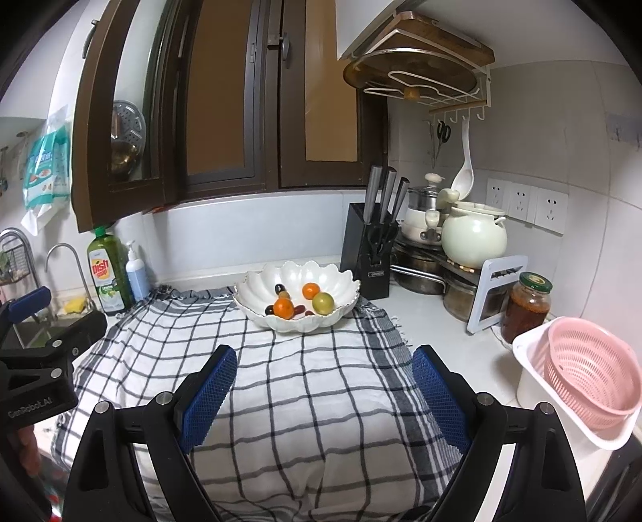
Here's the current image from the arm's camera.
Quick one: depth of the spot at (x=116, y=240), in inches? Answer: 19.4 inches from the camera.
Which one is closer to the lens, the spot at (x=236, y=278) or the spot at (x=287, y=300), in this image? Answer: Going with the spot at (x=287, y=300).
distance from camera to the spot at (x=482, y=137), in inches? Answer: About 19.8 inches from the camera.
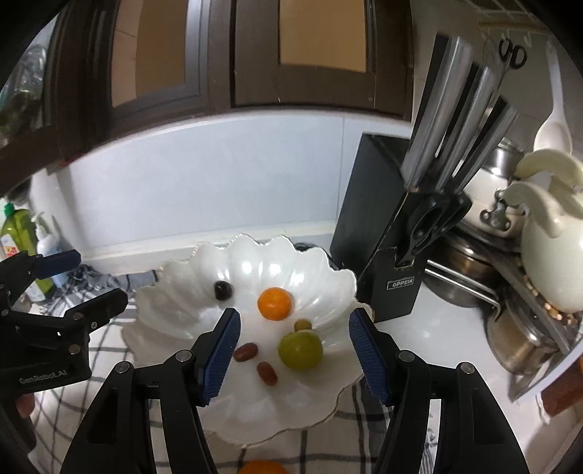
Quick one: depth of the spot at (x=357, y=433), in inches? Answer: 6.7 inches from the camera.
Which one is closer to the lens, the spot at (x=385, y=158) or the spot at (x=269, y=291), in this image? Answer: Going with the spot at (x=385, y=158).
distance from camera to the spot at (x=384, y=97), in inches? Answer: About 13.5 inches from the camera.
